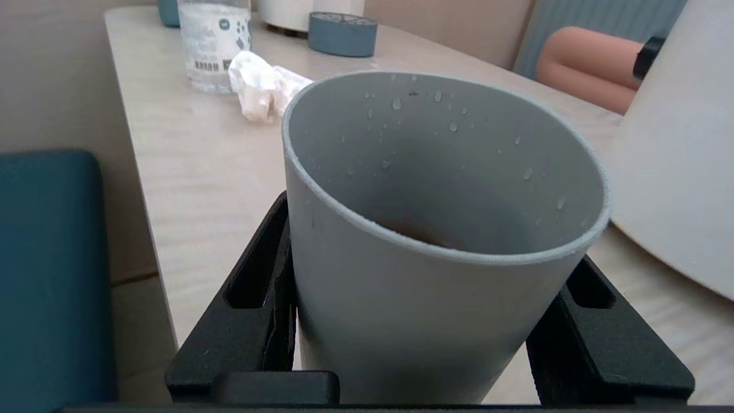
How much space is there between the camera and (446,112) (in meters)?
0.105

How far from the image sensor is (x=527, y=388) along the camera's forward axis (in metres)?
0.167

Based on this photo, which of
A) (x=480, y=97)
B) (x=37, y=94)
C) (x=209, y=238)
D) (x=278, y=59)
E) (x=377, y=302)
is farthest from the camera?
(x=37, y=94)

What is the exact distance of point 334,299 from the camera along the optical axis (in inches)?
2.72

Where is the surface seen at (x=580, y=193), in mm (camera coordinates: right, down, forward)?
(45, -4, 79)

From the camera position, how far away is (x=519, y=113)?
9.5 centimetres

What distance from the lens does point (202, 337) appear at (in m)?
0.068

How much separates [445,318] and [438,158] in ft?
0.205

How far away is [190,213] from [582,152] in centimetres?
22.2

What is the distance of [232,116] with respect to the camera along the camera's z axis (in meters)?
0.375

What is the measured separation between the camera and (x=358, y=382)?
3.12 inches

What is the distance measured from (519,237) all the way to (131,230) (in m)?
1.178

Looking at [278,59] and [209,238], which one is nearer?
[209,238]

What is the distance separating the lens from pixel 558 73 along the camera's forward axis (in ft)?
4.255

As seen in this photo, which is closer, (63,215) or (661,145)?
(661,145)

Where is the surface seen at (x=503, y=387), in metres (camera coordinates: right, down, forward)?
(0.060, 0.078, 0.165)

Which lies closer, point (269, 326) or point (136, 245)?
point (269, 326)

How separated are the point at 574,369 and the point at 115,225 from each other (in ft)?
3.917

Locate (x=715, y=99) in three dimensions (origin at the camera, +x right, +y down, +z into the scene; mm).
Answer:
(200, -64, 212)

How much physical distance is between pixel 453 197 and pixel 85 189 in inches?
33.43

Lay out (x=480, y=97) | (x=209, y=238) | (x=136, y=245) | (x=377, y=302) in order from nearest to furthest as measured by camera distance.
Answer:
(x=377, y=302), (x=480, y=97), (x=209, y=238), (x=136, y=245)

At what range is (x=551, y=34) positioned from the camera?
1.320 meters

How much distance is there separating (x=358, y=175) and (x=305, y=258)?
47mm
